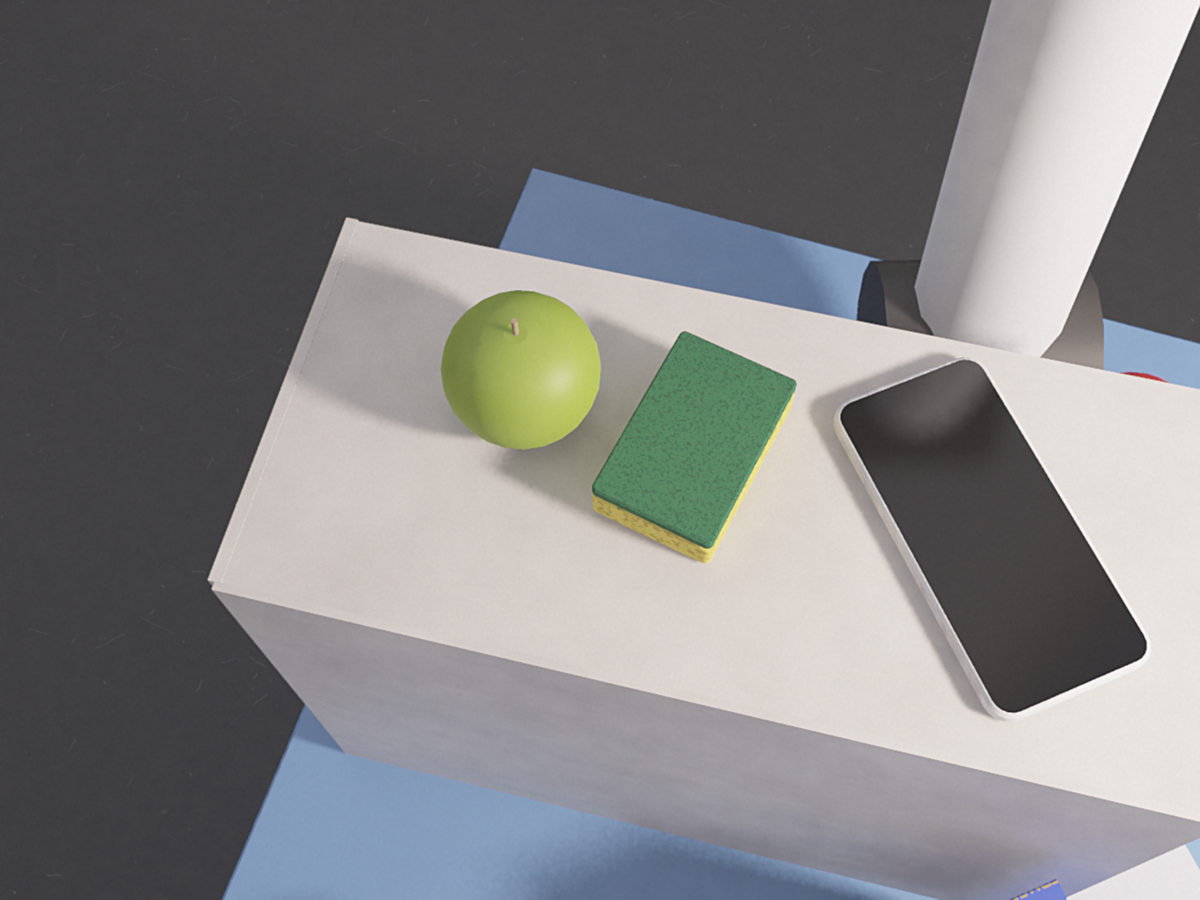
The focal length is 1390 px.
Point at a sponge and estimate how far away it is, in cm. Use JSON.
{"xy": [693, 446], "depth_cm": 59.4}
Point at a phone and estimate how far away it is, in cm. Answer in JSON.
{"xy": [990, 540], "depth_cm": 59.1}
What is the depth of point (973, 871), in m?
0.740
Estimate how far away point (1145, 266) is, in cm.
186.7
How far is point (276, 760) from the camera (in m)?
1.606
